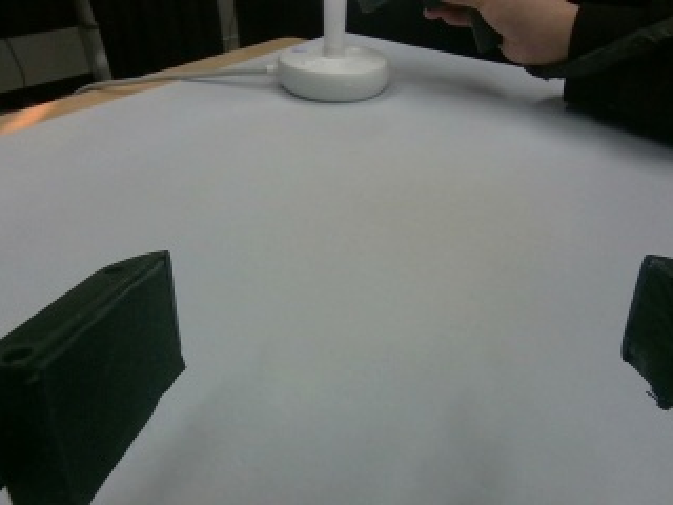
Looking at this photo, what's the depth of pixel (373, 188) (inches)? Just the number. 12.6
Looking at this photo, what's the depth of pixel (156, 379) (inches)? Just the number. 3.3
Looking at this photo, what's the depth of pixel (188, 461) (inches)? Just the number. 6.5
Looking at this photo, what's the depth of pixel (613, 434) (inches)? Just the number. 6.8
Looking at this photo, what's the depth of pixel (232, 308) (inches)? Just the number. 8.8
Looking at this photo, what's the depth of pixel (444, 213) (inches)? Just the number. 11.6
